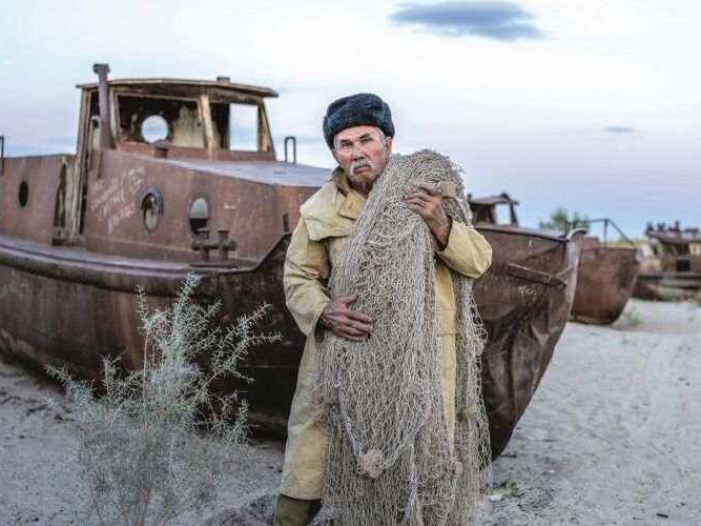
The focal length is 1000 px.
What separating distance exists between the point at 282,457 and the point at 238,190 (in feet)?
5.57

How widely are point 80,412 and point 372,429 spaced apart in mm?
1427

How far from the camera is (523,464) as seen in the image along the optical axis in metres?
6.20

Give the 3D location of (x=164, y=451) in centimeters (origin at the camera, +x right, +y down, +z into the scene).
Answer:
(-78, 79, 421)

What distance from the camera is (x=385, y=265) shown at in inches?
141

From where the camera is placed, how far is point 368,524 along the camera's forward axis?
369 centimetres

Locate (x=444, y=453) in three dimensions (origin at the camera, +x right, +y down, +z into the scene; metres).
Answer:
(0.35, 0.71, 3.72)

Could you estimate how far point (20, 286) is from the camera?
8.05 m

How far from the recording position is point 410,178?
3.69 metres

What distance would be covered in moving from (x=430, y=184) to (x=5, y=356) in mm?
6985

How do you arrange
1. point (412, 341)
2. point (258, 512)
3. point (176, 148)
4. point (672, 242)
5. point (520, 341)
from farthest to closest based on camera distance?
1. point (672, 242)
2. point (176, 148)
3. point (520, 341)
4. point (258, 512)
5. point (412, 341)

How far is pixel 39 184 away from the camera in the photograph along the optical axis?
895cm

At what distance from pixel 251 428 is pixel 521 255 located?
2021 mm

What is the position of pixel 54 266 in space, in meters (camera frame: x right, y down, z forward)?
(-2.14, 0.03, 7.29)

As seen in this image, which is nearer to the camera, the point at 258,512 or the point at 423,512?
the point at 423,512

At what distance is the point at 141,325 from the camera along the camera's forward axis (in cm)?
624

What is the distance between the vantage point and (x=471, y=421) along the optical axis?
4039mm

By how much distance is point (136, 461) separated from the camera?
13.8 ft

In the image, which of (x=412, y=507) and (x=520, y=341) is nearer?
(x=412, y=507)

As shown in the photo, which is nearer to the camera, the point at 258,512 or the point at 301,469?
the point at 301,469

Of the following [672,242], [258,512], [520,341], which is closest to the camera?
[258,512]

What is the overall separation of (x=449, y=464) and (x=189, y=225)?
3.43 metres

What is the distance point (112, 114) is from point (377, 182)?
195 inches
